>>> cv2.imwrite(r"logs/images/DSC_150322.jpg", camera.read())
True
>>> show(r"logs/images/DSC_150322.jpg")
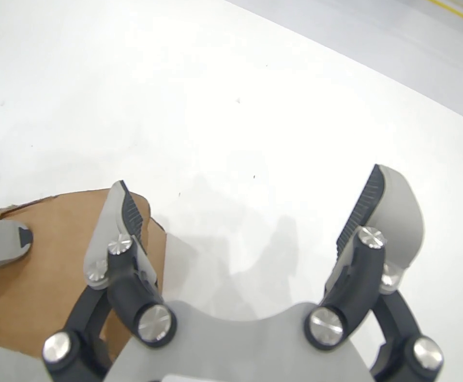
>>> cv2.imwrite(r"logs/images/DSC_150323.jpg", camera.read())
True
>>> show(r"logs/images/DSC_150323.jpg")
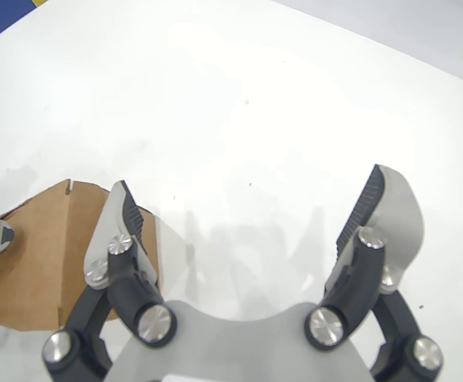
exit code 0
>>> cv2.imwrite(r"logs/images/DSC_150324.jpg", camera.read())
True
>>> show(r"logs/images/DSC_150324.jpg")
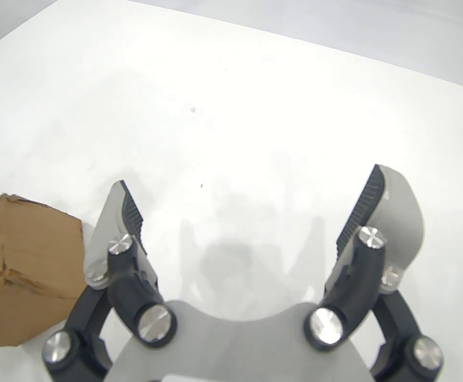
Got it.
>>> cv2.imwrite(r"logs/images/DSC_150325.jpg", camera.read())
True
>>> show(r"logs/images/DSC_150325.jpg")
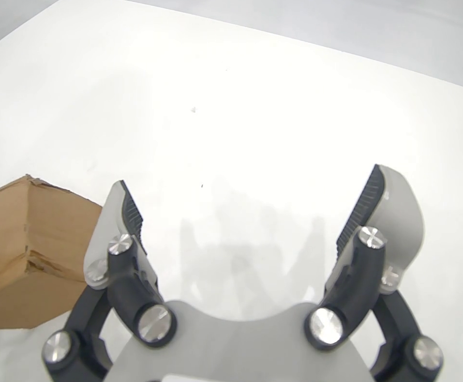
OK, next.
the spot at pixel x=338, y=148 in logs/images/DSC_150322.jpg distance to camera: 11 inches
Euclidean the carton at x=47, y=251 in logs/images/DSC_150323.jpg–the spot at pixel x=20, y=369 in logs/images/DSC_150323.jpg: 6 inches
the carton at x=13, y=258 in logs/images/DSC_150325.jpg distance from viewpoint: 5 inches
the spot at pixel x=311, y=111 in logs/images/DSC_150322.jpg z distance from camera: 11 inches
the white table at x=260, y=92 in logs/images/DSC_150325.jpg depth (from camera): 11 inches
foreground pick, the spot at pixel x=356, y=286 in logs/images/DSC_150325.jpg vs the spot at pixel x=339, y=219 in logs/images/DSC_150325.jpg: the spot at pixel x=356, y=286 in logs/images/DSC_150325.jpg
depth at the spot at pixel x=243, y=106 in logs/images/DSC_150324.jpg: 11 inches
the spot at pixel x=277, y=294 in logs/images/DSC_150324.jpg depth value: 8 inches
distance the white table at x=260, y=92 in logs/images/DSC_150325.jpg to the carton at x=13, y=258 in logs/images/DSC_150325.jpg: 11 inches
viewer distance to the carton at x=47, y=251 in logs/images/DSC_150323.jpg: 5 inches
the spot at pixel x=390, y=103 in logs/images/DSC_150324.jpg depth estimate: 10 inches
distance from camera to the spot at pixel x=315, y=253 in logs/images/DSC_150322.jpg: 9 inches
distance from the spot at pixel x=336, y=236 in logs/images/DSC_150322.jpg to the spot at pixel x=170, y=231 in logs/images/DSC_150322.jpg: 6 inches
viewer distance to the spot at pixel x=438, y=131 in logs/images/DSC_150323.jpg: 9 inches
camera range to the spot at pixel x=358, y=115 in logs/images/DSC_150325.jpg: 10 inches
